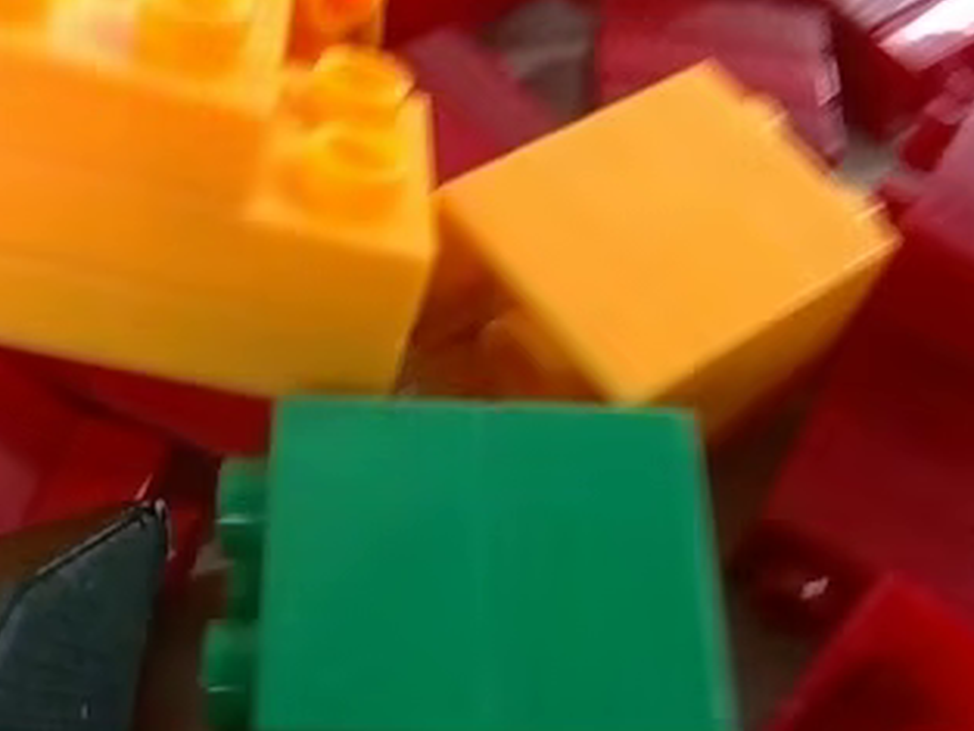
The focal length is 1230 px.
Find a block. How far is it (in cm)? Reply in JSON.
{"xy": [471, 639], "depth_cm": 9.3}
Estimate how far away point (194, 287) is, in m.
0.107
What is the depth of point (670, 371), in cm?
11.1
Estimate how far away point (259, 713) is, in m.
0.090
